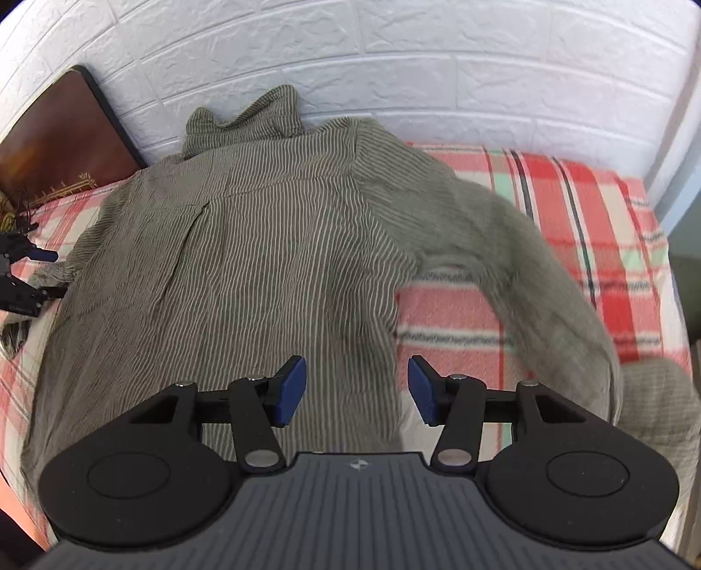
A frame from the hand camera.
How much farther off is the white brick wall seen at (x=438, y=66) than the plaid blanket seen at (x=570, y=211)?
Answer:
0.035 meters
How much farther off is the surface at (x=433, y=17) than the surface at (x=410, y=521)?
Answer:
0.180 meters
How much farther off is the surface at (x=83, y=266) than the grey-green striped shirt seen at (x=263, y=246)?
Answer:
0.053 meters
How much farther off is the surface at (x=234, y=305) than the surface at (x=412, y=345)?
Answer:
0.035 meters
Compute the depth of the surface at (x=541, y=109) in camera coordinates.
Answer:
0.275 meters
The surface at (x=436, y=235) — depth?
Answer:
0.240 meters
Between the grey-green striped shirt seen at (x=263, y=246) and the plaid blanket seen at (x=570, y=211), how far is it?
Answer:
0.270 meters
